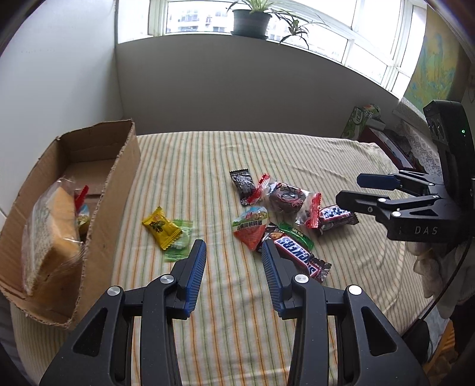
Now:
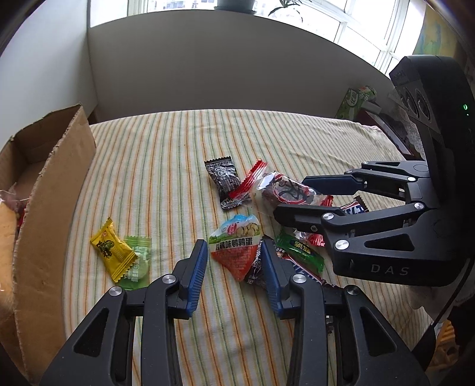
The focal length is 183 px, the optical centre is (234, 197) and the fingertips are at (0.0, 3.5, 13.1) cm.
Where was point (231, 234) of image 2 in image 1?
[248, 218]
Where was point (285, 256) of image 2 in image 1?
[284, 234]
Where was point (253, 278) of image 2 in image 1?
[261, 248]
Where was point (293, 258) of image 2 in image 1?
[290, 237]
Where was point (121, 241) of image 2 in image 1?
[170, 221]
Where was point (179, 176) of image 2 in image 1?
[210, 181]
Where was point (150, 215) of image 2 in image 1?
[190, 206]
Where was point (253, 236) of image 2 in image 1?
[263, 219]
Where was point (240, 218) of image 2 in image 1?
[254, 209]
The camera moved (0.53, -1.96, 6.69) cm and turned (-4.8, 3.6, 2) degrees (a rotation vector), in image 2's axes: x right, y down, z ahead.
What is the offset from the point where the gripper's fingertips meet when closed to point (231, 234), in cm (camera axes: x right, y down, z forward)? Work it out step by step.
Match in image 1: (248, 218)
Lens distortion: small
With the camera's turn undone = (248, 218) rotated by (4.8, -3.6, -2) degrees = (237, 202)
Parallax in y = 202 - 234 = -32 px
Pixels from centre = 202 - 197 = 5 px
Depth = (focal length * move down - pixels from centre * move ahead) / parallax = (183 * (-1.96) - 5 * 6.69) / (-32) = (-358.68 - 33.45) / (-32) = -392.13 / (-32) = 12.3 cm
Right of the camera = (x - centre x) * depth / focal length = (231 - 234) * 12.3 / 183 = -0.2 cm
Down from the camera = (y - centre y) * depth / focal length = (234 - 197) * 12.3 / 183 = 2.5 cm
From the fingertips = (right, down, depth) - fingertips = (-0.2, 2.5, 12.3) - (0.0, 3.5, 13.1) = (-0.2, -1.0, -0.8) cm
If I closed now, would that point be between the fingertips? maybe
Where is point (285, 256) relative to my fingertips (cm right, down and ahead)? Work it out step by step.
Match in image 1: (284, 234)
Lens distortion: small
With the camera's turn undone = (284, 234) rotated by (4.8, -3.6, -2) degrees = (272, 216)
Parallax in y = 216 - 256 = -40 px
Pixels from centre = 216 - 197 = 19 px
Depth = (focal length * move down - pixels from centre * move ahead) / parallax = (183 * (-1.96) - 19 * 6.69) / (-40) = (-358.68 - 127.11) / (-40) = -485.79 / (-40) = 12.1 cm
Right of the camera ≈ 3.6 cm
Down from the camera ≈ 4.2 cm
From the fingertips = (right, down, depth) - fingertips = (3.6, 4.2, 12.1) - (0.0, 3.5, 13.1) = (3.6, 0.7, -1.0) cm
If I closed now, would that point be between the fingertips? maybe
